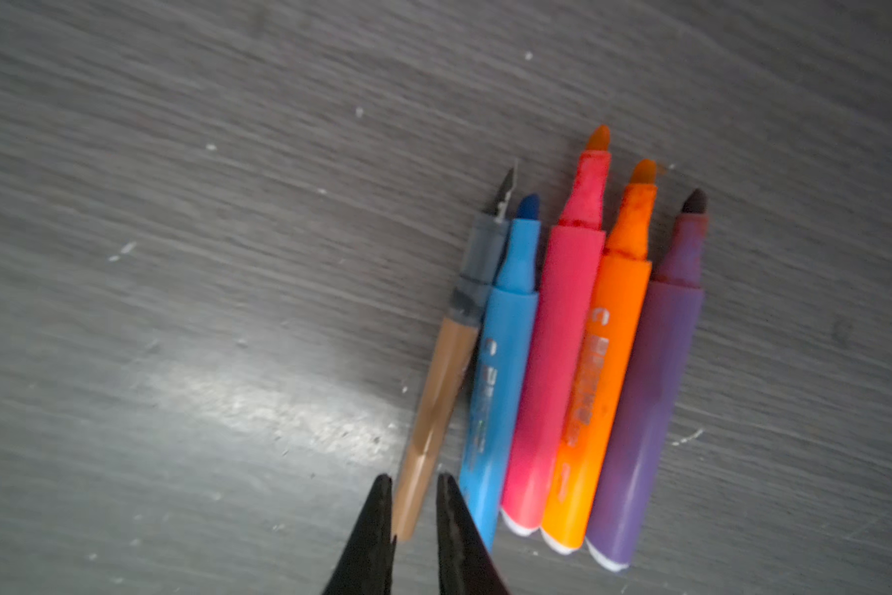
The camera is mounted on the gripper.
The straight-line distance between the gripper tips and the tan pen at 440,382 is 2.9 centimeters.
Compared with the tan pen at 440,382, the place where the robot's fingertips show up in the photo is lower.
